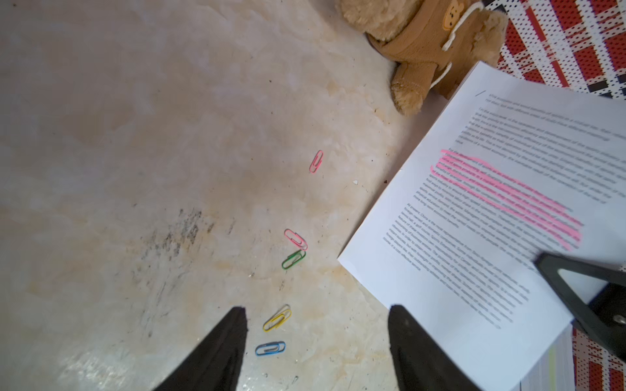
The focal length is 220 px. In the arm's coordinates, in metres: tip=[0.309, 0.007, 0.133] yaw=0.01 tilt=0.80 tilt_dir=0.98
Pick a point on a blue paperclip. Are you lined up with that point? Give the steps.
Blue paperclip: at (272, 348)
Spot straight below the gripper: (249, 273)
Offset right in the picture ≈ 0.024 m
Offset up in the picture ≈ -0.064 m
Picture right, in the arm's axes = (cos(yaw), sin(yaw)) = (cos(0.01), sin(0.01)) = (1.000, 0.010)
Picture up, in the arm's axes = (-sin(yaw), cos(yaw)) = (-0.010, 1.000)
Move = offset right · picture right + offset up · picture up = 0.024 · (1.000, 0.010) + (-0.064) · (-0.010, 1.000) = (0.025, -0.064) m
New position = tip + move = (0.309, 0.007) + (0.025, -0.064) = (0.334, -0.057) m
Distance to move = √(0.025² + (-0.064)²) = 0.069 m
Lined up (within 0.02 m)? 0.069 ≥ 0.02, so no
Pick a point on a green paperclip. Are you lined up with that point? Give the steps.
Green paperclip: at (301, 253)
Spot straight below the gripper: (249, 273)
Offset right in the picture ≈ 0.051 m
Offset up in the picture ≈ 0.014 m
Picture right, in the arm's axes = (cos(yaw), sin(yaw)) = (cos(0.01), sin(0.01)) = (1.000, 0.010)
Picture up, in the arm's axes = (-sin(yaw), cos(yaw)) = (-0.010, 1.000)
Move = offset right · picture right + offset up · picture up = 0.051 · (1.000, 0.010) + 0.014 · (-0.010, 1.000) = (0.051, 0.015) m
New position = tip + move = (0.309, 0.007) + (0.051, 0.015) = (0.360, 0.022) m
Distance to move = √(0.051² + 0.015²) = 0.053 m
Lined up (within 0.02 m)? 0.053 ≥ 0.02, so no
